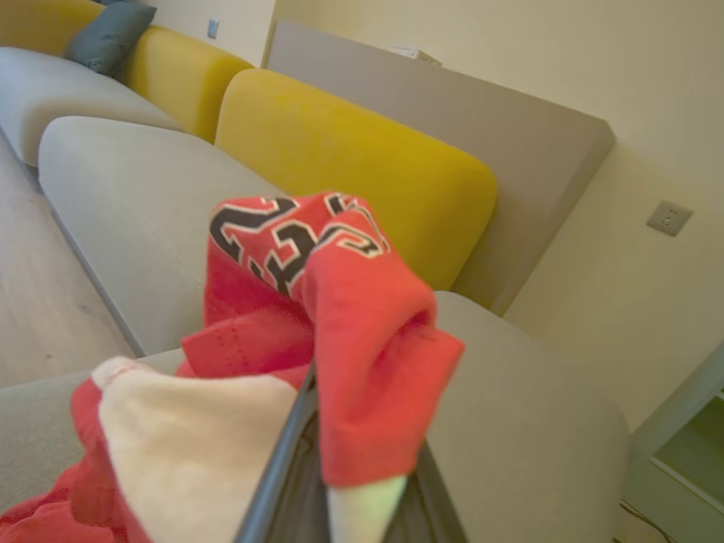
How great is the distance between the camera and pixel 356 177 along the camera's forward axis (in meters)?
1.107

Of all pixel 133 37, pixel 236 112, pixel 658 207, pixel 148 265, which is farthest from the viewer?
pixel 133 37

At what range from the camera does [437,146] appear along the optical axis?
0.983m

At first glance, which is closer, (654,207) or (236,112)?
(654,207)

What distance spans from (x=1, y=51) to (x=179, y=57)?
0.948 metres

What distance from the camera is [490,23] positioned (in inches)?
56.00

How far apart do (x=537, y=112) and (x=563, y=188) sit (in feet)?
0.737

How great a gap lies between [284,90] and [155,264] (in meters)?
0.887

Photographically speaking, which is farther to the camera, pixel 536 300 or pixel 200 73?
pixel 200 73

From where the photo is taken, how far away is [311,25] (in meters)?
1.900

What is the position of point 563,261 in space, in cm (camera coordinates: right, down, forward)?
(62.9, -3.1, 118.1)

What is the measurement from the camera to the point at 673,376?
41.29 inches

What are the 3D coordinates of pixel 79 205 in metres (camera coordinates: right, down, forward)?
(-0.754, -0.176, 0.955)

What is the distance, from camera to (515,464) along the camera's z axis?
18.16 inches

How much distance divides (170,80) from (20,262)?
1.195m

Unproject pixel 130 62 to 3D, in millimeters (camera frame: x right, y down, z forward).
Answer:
(-1260, -1143, 1950)

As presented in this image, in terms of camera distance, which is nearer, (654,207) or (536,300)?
(654,207)

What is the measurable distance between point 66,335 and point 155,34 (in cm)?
174.2

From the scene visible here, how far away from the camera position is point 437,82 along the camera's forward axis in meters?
1.220

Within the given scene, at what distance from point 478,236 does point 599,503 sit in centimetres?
71.8

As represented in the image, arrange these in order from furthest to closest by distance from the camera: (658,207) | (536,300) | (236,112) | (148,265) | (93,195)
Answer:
(236,112) > (536,300) > (658,207) > (93,195) > (148,265)

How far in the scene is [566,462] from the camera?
1.628ft

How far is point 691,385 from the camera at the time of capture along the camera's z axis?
1.012m
